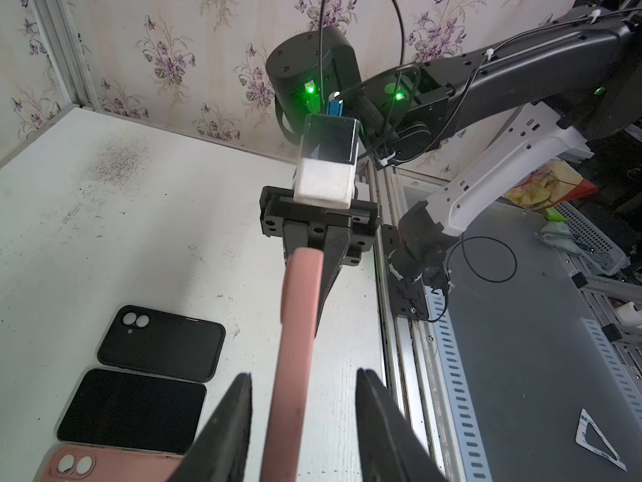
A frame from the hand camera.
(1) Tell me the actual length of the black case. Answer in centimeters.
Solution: I'd say 15.4 cm.
